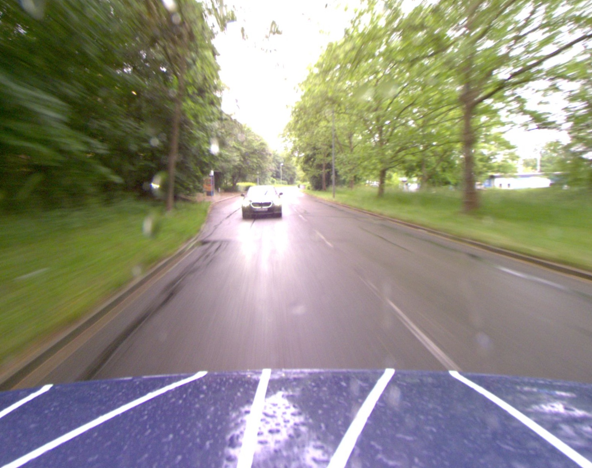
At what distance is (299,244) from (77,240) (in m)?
5.33

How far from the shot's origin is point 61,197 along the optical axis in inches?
451

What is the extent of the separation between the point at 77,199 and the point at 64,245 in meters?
5.23

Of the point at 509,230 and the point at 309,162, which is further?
the point at 309,162

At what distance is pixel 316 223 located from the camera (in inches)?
574

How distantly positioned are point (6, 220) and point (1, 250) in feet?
9.34

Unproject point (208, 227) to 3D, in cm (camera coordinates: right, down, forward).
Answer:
(-357, -28, 1446)

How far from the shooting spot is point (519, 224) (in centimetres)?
1213

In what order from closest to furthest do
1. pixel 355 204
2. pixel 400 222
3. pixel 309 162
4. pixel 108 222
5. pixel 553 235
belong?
1. pixel 553 235
2. pixel 108 222
3. pixel 400 222
4. pixel 355 204
5. pixel 309 162

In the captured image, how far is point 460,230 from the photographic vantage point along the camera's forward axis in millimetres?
10877

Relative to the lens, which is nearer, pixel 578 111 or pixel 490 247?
pixel 490 247

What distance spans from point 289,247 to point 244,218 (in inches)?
319

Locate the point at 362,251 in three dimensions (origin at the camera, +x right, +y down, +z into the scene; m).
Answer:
(1.53, 0.39, 8.96)

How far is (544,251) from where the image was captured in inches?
314

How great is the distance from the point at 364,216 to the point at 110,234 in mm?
11664

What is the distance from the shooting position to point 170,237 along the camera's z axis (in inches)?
374

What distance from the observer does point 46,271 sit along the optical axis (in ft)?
18.6

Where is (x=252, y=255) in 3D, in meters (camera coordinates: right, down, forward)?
(-1.07, 0.47, 8.74)

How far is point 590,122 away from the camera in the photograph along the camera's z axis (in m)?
22.9

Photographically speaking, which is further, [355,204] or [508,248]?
[355,204]

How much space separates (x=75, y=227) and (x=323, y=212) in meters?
12.7

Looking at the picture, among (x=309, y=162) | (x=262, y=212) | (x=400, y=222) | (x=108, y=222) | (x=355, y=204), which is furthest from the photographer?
(x=309, y=162)

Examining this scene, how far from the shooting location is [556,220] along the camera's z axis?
1143cm
